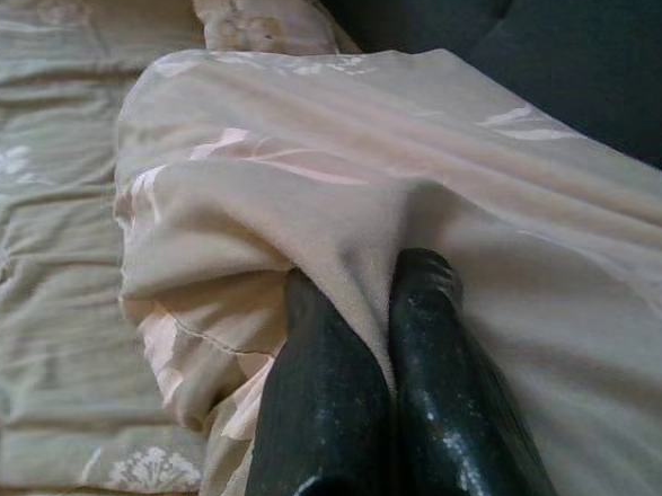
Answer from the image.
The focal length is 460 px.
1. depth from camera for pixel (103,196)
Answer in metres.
I'd say 0.437 metres.
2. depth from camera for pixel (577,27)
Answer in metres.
I'd say 0.393 metres.
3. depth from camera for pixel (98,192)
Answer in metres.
I'd say 0.439 metres.
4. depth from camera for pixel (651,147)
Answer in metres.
I'd say 0.359 metres.
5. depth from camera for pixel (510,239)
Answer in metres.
I'd say 0.109 metres.
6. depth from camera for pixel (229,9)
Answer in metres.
I'd say 0.592 metres.
